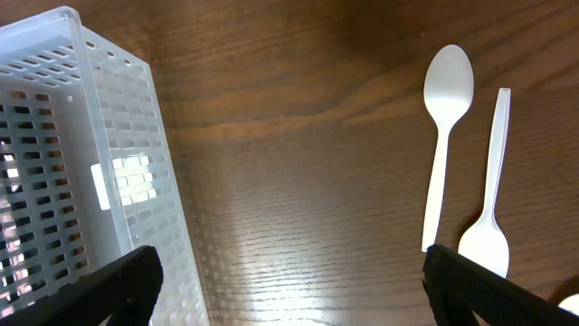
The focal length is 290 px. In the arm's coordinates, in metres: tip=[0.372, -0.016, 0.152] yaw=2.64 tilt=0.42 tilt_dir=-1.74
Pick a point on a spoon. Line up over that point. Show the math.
Spoon: at (449, 82)
Spot straight below the gripper: (314, 195)
Offset right in the picture ≈ 0.106 m
Offset up in the picture ≈ 0.094 m
Picture right, in the arm's axes = (cos(yaw), sin(yaw)) = (cos(2.64), sin(2.64)) = (-0.877, 0.481)
Picture up, in the arm's axes = (-sin(yaw), cos(yaw)) = (-0.481, -0.877)
Move = offset right × picture right + offset up × picture up = 0.106 × (-0.877, 0.481) + 0.094 × (-0.481, -0.877) = (-0.138, -0.031) m
New position = tip + move = (0.372, -0.016) + (-0.138, -0.031) = (0.234, -0.047) m
Distance to move = √((-0.138)² + (-0.031)²) = 0.141 m
Already lined up (within 0.02 m)? 0.141 ≥ 0.02, so no
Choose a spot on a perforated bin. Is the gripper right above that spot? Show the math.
Perforated bin: at (91, 202)
Spot straight below the gripper: (314, 195)
Offset right in the picture ≈ -0.218 m
Offset up in the picture ≈ -0.012 m
Picture right, in the arm's axes = (cos(yaw), sin(yaw)) = (cos(2.64), sin(2.64)) = (-0.877, 0.481)
Picture up, in the arm's axes = (-sin(yaw), cos(yaw)) = (-0.481, -0.877)
Move = offset right × picture right + offset up × picture up = -0.218 × (-0.877, 0.481) + (-0.012) × (-0.481, -0.877) = (0.197, -0.094) m
New position = tip + move = (0.372, -0.016) + (0.197, -0.094) = (0.569, -0.110) m
Distance to move = √(0.197² + (-0.094)²) = 0.218 m
Lined up (within 0.02 m)? 0.218 ≥ 0.02, so no
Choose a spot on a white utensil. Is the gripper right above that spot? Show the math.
White utensil: at (483, 245)
Spot straight below the gripper: (314, 195)
Offset right in the picture ≈ 0.135 m
Offset up in the picture ≈ -0.036 m
Picture right, in the arm's axes = (cos(yaw), sin(yaw)) = (cos(2.64), sin(2.64)) = (-0.877, 0.481)
Picture up, in the arm's axes = (-sin(yaw), cos(yaw)) = (-0.481, -0.877)
Move = offset right × picture right + offset up × picture up = 0.135 × (-0.877, 0.481) + (-0.036) × (-0.481, -0.877) = (-0.101, 0.097) m
New position = tip + move = (0.372, -0.016) + (-0.101, 0.097) = (0.271, 0.081) m
Distance to move = √((-0.101)² + 0.097²) = 0.140 m
Lined up (within 0.02 m)? 0.140 ≥ 0.02, so no
